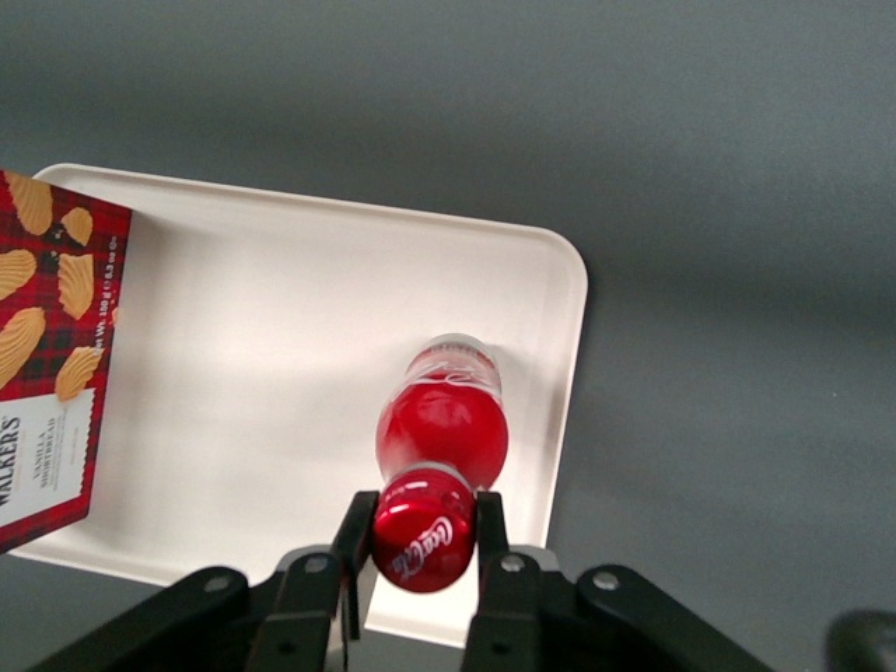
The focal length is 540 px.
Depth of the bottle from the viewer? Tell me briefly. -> Approximately 18 cm.
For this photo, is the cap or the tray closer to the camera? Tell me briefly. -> the cap
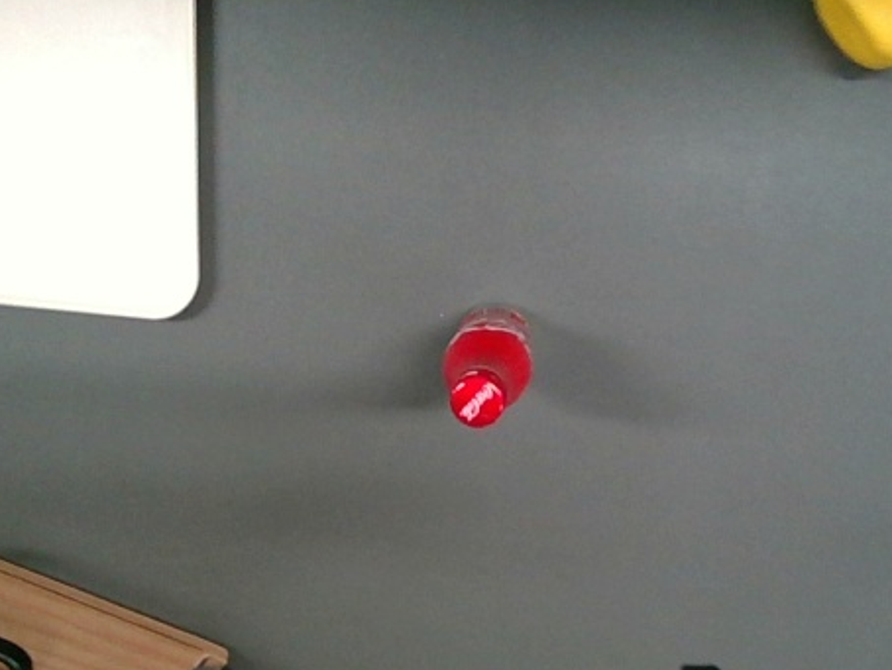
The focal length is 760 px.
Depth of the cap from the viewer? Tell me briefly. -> Approximately 37 cm.
